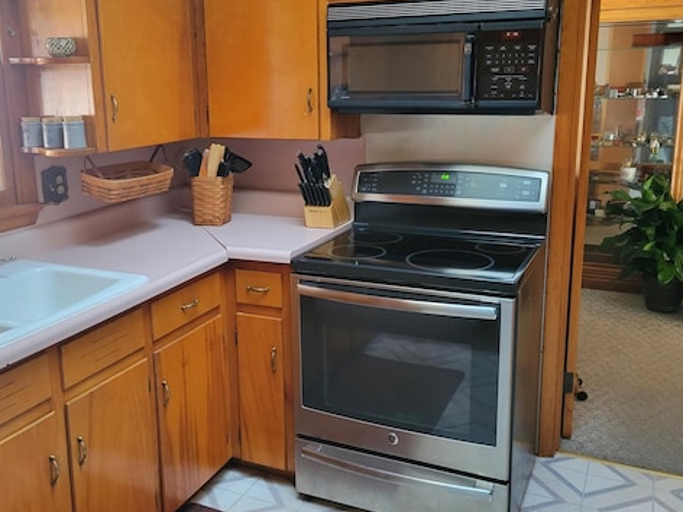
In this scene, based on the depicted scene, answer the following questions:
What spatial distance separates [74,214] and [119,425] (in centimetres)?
87

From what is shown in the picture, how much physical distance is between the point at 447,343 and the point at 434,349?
0.05 meters

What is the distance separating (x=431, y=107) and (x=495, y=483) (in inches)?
47.5

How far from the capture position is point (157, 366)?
7.08 feet

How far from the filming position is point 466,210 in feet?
8.55

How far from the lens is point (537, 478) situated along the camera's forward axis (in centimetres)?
269

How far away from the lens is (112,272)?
2.11 m

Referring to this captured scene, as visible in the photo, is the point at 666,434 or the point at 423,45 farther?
the point at 666,434

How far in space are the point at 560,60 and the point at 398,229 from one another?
81 cm

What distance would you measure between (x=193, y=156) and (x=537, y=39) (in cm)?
131

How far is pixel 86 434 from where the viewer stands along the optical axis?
6.19 ft

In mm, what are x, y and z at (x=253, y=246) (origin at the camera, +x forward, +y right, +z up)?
(2423, -297, 32)

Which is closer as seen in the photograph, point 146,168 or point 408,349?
point 408,349

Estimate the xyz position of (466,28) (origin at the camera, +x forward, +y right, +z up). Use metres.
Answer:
(2.29, 0.39, 0.72)

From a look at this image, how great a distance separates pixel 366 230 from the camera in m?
2.71

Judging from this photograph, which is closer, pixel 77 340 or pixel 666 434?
pixel 77 340

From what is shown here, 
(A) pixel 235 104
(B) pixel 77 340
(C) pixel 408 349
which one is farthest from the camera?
(A) pixel 235 104

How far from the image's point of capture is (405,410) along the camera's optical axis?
2288 mm

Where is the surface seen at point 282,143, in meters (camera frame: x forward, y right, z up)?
(2.97, -0.24, 0.46)

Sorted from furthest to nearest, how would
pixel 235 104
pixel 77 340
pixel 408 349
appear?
1. pixel 235 104
2. pixel 408 349
3. pixel 77 340

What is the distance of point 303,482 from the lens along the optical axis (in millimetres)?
2501

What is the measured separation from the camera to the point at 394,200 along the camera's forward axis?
2668 mm

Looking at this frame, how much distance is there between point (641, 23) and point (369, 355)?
3525 mm
